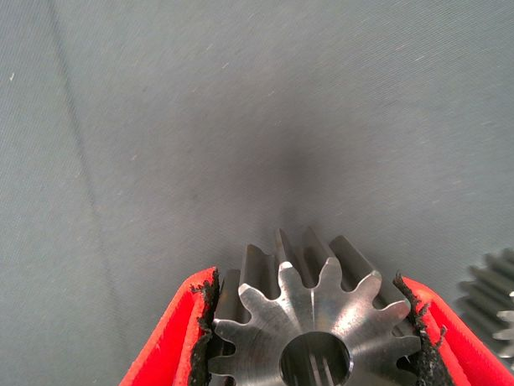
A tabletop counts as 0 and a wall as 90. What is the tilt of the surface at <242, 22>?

approximately 0°

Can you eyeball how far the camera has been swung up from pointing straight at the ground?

approximately 9°

